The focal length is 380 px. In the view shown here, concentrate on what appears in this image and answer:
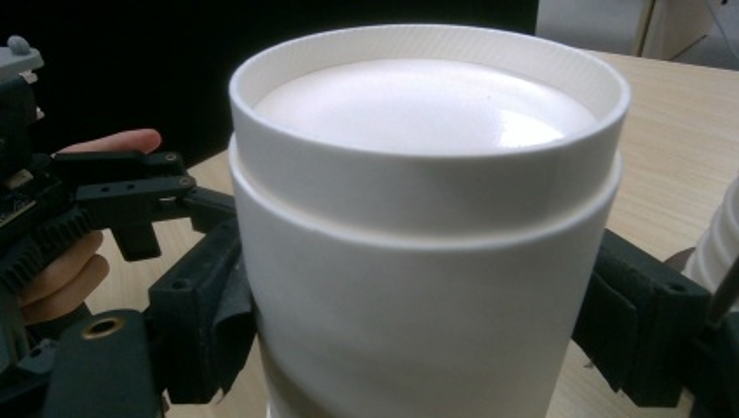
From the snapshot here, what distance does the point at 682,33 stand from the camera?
1.491 meters

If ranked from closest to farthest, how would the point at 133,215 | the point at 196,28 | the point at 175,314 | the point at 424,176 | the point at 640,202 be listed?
the point at 424,176
the point at 175,314
the point at 133,215
the point at 640,202
the point at 196,28

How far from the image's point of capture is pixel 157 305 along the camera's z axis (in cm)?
6.4

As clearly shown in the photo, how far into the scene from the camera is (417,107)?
70 millimetres

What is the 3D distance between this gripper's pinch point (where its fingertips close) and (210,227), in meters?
0.110

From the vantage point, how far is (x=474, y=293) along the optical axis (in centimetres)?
5.0

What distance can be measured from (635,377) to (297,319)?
63mm

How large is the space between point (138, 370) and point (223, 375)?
2.0 cm

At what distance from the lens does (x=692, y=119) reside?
0.314 metres

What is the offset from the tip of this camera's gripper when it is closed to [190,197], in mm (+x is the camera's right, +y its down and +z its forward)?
(-93, -12, 67)

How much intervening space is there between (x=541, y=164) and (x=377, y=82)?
1.77 inches

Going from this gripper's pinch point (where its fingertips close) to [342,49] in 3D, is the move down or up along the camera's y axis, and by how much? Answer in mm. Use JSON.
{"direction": "up", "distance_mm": 42}

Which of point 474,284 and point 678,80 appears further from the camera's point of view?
point 678,80

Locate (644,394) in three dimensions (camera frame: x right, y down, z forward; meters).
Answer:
(0.050, 0.034, 0.069)

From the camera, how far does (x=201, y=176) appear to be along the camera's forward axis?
0.411m

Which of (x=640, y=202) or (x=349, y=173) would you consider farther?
(x=640, y=202)

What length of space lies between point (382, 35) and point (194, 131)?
0.579 metres

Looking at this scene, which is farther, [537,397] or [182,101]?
[182,101]

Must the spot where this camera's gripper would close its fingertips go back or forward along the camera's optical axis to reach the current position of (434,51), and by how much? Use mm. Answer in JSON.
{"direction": "back", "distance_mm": 27}

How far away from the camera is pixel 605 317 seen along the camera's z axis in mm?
75

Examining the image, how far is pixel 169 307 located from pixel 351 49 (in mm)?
64

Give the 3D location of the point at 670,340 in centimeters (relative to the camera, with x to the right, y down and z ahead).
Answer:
(5.2, 2.3, 6.5)

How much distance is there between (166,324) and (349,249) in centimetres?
3.9

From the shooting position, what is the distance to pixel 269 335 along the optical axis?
69mm

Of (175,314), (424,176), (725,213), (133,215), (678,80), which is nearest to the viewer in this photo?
(424,176)

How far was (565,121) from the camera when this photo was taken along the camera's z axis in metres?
0.065

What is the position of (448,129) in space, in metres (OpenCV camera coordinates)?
(0.013, -0.013, 0.064)
